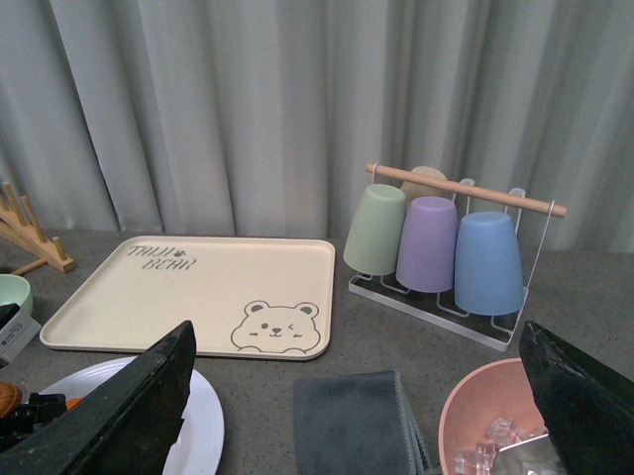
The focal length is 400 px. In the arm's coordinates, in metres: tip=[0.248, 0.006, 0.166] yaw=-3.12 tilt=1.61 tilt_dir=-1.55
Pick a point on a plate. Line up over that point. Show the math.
Plate: at (196, 450)
Going straight down, the gripper lands: below the picture
Error right in the picture: about -0.129 m
Error up in the picture: about 0.152 m
Picture right, in the arm's axes = (cos(yaw), sin(yaw)) = (cos(-3.12), sin(-3.12)) = (-1.000, -0.022)
Picture up, in the arm's axes = (-sin(yaw), cos(yaw)) = (0.022, -1.000)
Move = error right * picture right + error up * picture up = -0.129 * (-1.000, -0.022) + 0.152 * (0.022, -1.000) = (0.132, -0.149) m
Target = tip + move = (0.248, 0.006) + (0.132, -0.149) = (0.380, -0.143) m
Distance to move = sqrt(0.132^2 + (-0.149)^2) = 0.199 m
Lined up to begin with (within 0.02 m)? 0.199 >= 0.02, so no
